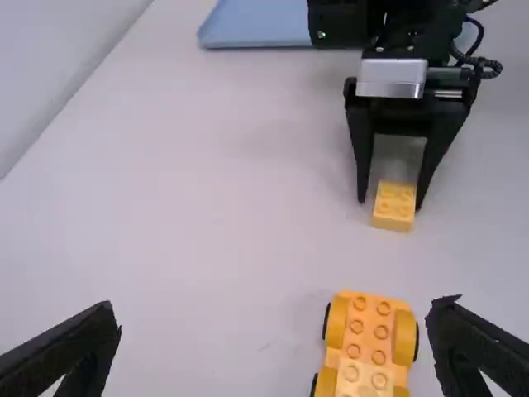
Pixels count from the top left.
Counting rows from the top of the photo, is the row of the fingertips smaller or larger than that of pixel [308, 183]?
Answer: Larger.
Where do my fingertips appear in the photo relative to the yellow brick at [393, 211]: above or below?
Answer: Below.
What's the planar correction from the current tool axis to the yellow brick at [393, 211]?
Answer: Right: 9.9 cm and down: 5.0 cm.
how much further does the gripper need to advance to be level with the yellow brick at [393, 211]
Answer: Approx. 16.3 cm.
